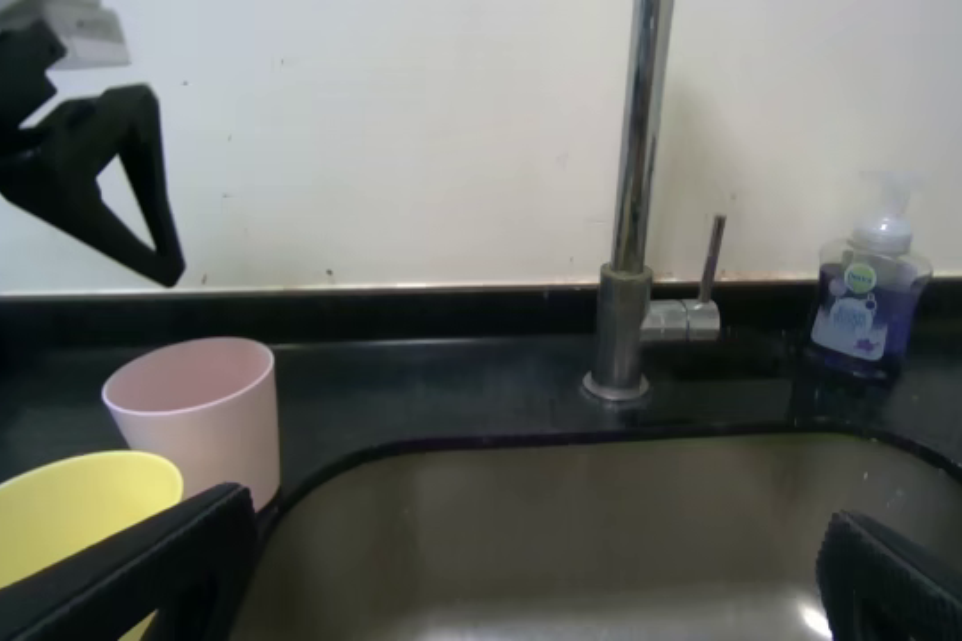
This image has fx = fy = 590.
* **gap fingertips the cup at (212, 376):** 28.5 cm
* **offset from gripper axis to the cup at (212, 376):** Left 18.3 cm, then down 10.3 cm
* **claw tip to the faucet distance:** 31.9 cm
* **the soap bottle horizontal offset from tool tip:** Right 25.4 cm
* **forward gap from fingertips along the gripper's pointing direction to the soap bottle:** 34.7 cm
